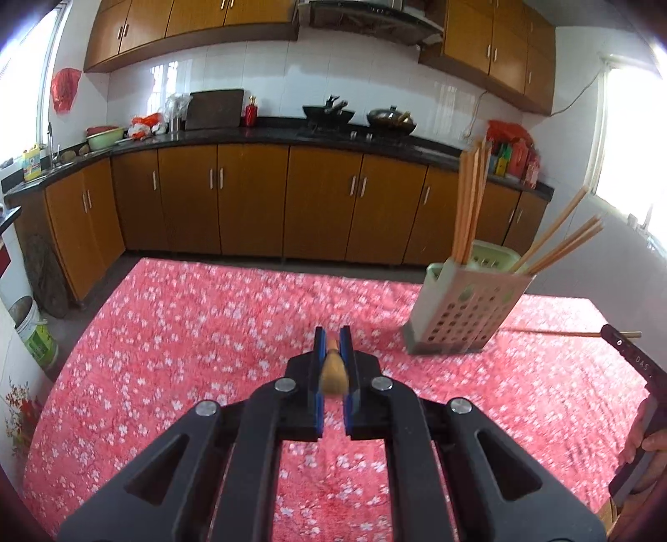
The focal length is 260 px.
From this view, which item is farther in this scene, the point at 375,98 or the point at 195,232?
the point at 375,98

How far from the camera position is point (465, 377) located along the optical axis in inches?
11.12

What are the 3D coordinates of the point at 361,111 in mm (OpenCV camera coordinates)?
(206, -1132, 1550)

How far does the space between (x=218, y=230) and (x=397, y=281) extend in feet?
3.688

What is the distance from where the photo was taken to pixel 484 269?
23.1 centimetres

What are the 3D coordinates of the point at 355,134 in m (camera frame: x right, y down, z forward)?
(0.134, -0.806, 1.344)

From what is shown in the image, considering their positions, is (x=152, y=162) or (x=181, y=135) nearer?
(x=152, y=162)

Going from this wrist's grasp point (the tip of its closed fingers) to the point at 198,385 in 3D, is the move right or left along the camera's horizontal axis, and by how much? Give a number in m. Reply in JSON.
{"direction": "left", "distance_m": 0.143}

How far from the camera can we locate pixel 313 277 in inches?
16.49

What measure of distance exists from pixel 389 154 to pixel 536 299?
1.037 metres

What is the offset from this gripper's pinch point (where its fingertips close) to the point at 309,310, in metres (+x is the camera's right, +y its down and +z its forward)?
(-0.032, 0.019, 0.224)

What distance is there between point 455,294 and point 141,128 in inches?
81.59

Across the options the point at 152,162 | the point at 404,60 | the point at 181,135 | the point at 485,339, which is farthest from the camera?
the point at 404,60

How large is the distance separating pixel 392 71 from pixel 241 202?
140.5 cm

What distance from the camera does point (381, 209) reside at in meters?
1.401

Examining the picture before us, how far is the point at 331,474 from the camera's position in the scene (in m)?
0.176

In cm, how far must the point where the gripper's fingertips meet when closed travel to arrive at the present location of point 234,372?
18.0

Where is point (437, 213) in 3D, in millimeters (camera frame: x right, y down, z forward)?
(640, -357, 1440)

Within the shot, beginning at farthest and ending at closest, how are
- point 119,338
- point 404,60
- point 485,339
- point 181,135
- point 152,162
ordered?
1. point 404,60
2. point 181,135
3. point 152,162
4. point 485,339
5. point 119,338

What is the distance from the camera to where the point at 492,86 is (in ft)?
4.154

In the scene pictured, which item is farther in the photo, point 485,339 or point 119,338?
point 485,339

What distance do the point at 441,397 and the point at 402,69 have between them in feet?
6.534

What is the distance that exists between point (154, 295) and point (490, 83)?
2.185 meters

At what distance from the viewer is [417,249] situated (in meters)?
1.580

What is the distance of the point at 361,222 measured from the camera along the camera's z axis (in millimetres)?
1437

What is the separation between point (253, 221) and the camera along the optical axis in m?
1.366

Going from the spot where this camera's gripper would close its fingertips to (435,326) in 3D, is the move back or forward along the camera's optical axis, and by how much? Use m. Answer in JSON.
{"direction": "forward", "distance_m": 0.152}
